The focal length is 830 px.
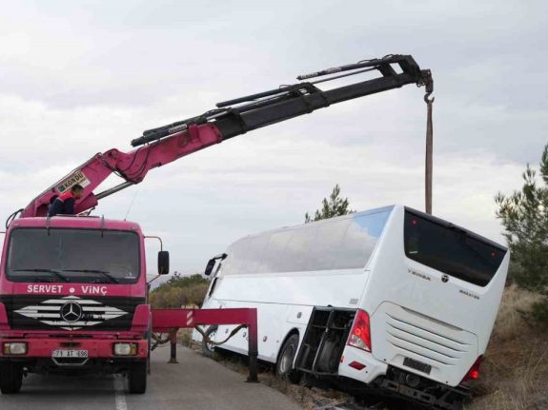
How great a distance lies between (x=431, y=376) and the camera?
12742 millimetres

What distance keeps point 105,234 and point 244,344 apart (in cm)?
662

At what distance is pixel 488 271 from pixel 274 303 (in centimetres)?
538

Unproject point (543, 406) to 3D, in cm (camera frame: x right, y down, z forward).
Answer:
(332, 249, 1025)

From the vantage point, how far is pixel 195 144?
1719cm

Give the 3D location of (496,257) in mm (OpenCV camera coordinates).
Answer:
(3593, 848, 13470)

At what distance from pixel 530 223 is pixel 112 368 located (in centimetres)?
958

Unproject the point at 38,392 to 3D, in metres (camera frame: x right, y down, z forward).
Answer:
(-3.78, 3.01, 13.20)

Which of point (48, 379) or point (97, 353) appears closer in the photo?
point (97, 353)

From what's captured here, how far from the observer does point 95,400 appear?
12274 mm

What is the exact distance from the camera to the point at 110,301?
1227 centimetres

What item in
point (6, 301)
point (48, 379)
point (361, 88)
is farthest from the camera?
point (361, 88)

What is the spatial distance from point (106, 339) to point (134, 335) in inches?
17.0

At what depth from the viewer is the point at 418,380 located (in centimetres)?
1277

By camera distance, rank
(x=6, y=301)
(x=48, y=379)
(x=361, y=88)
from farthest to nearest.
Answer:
(x=361, y=88), (x=48, y=379), (x=6, y=301)

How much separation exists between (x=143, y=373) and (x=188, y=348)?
14.5 metres

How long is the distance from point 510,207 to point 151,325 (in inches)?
336

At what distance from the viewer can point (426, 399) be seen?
12.8m

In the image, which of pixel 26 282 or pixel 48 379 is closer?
pixel 26 282

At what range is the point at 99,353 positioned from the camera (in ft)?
39.7

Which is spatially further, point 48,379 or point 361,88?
point 361,88

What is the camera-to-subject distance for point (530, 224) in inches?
693

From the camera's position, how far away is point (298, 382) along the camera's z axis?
14927mm
